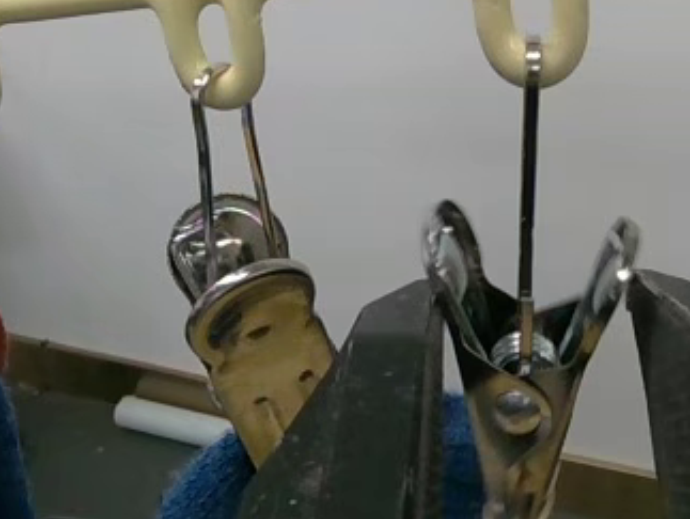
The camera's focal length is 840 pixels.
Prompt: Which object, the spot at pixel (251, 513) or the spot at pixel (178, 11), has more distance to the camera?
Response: The spot at pixel (178, 11).

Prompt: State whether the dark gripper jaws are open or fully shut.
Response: Open

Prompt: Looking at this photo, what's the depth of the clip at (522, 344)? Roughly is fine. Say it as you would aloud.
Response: One hundred nine millimetres.

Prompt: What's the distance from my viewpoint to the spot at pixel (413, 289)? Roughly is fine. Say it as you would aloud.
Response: One hundred millimetres.

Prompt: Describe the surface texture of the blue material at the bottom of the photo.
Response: The blue material has a soft, fuzzy texture like fabric.

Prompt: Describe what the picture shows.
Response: Two metal clips hang by wire hooks from a cream-coloured plastic frame, with dark gripper jaws on either side of the right-hand one and blue fabric behind.

